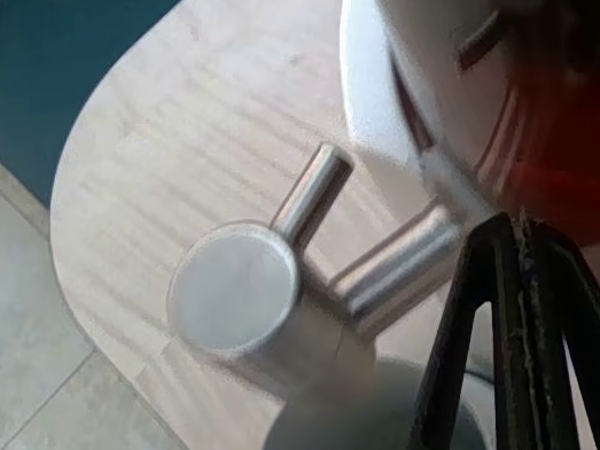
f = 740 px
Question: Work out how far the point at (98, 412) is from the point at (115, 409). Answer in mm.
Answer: 32mm

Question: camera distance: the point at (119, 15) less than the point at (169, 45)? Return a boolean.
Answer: False

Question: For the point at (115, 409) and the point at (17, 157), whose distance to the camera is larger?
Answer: The point at (115, 409)

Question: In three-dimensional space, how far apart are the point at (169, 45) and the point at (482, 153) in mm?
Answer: 446mm

